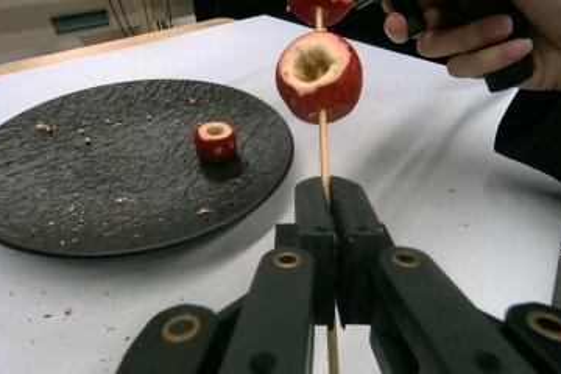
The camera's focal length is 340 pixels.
- Can I get the width of the fruit @ (318, 67)?
- 2.6 centimeters
- Pick the farther one: the fruit @ (318, 67) or the round black slate plate.
1: the round black slate plate 2: the fruit
- 1
- The fruit @ (318, 67) from the round black slate plate @ (63, 197), distance?
1: 17.8 centimeters 2: 30.7 centimeters 3: 6.0 centimeters 4: 10.4 centimeters
- 1
